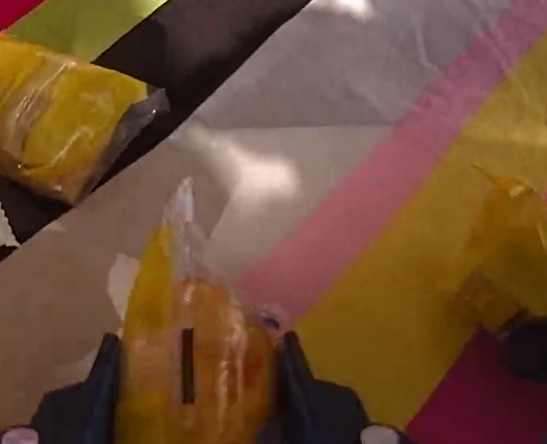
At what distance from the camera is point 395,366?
134 millimetres

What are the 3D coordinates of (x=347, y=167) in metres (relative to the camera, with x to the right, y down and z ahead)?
(0.027, -0.019, 0.172)

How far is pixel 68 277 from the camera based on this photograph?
143 millimetres

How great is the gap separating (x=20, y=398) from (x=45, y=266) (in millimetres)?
45

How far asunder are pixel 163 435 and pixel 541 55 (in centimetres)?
19.8

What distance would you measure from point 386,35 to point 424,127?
0.127 ft

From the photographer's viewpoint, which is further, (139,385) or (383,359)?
(383,359)

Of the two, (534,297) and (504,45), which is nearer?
(534,297)

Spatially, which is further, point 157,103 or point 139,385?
point 157,103

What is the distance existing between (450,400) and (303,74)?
12.2cm

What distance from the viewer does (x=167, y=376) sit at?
0.307 ft

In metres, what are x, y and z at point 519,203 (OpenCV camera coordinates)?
(0.065, -0.005, 0.116)

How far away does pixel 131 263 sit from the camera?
14.7 cm

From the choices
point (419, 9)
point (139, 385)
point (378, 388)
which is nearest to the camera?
point (139, 385)

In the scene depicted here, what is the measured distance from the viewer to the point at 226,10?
17.8cm

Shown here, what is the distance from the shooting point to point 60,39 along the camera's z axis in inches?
6.97

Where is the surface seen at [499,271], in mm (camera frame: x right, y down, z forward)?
(59, 13, 117)

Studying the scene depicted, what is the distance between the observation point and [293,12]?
0.568 feet

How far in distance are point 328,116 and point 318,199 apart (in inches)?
1.42

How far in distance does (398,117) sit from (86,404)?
150 millimetres

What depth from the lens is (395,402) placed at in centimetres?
12.8

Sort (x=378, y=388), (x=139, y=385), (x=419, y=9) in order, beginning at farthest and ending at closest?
(x=419, y=9) → (x=378, y=388) → (x=139, y=385)

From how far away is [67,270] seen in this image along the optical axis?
0.145 meters
